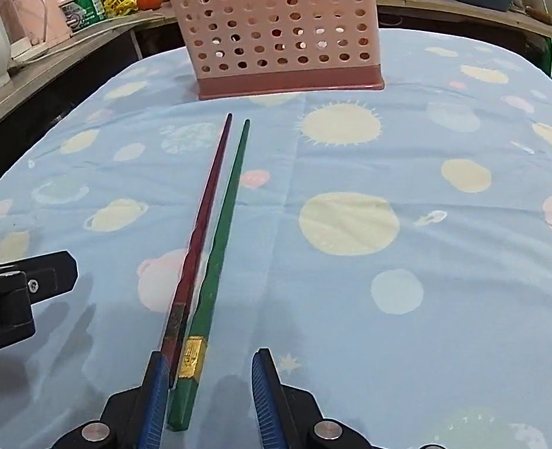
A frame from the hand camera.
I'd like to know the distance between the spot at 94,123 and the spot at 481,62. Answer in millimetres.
486mm
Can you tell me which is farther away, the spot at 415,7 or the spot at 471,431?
the spot at 415,7
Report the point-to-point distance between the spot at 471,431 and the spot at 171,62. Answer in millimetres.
564mm
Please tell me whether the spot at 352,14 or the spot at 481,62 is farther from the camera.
the spot at 481,62
